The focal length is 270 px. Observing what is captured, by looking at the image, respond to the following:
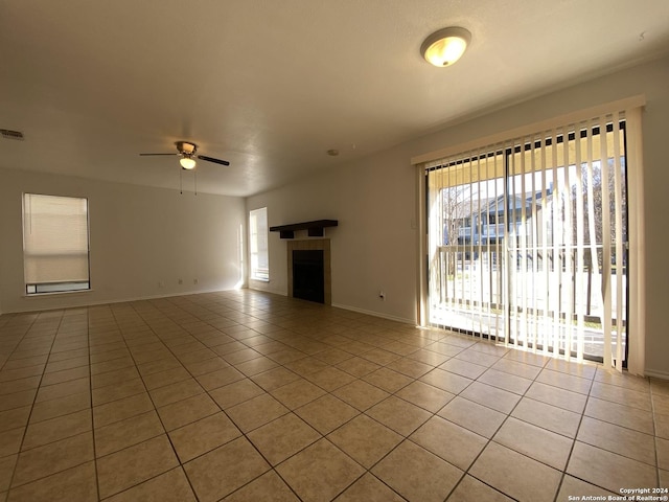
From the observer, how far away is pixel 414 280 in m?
3.89

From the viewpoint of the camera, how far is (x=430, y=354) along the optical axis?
2.89 m

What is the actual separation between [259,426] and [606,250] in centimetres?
321

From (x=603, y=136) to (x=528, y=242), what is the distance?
109cm

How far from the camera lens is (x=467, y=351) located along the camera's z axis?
294 cm

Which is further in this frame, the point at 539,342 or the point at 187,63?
the point at 539,342

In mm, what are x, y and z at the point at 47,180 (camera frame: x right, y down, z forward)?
(-5543, -1363, 5242)

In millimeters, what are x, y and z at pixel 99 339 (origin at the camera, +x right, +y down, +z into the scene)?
(-3088, 1162, 3570)

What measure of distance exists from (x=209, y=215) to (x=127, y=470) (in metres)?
6.67

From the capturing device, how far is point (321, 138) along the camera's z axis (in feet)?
12.6

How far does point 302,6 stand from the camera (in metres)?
1.73

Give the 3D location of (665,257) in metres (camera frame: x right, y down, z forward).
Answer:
(2.71, 0.06, 2.22)

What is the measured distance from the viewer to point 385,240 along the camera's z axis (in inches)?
169

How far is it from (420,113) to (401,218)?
142 cm

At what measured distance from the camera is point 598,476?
53.4 inches

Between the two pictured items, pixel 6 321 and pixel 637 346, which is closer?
pixel 637 346

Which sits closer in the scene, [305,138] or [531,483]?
[531,483]

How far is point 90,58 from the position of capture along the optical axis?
2.12 meters

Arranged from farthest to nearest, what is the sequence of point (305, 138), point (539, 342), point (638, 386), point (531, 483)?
point (305, 138) → point (539, 342) → point (638, 386) → point (531, 483)

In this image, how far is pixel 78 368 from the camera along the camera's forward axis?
2.69m

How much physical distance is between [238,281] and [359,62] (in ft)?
22.6

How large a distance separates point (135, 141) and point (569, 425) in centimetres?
540

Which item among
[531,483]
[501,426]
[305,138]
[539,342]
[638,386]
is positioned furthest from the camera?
[305,138]
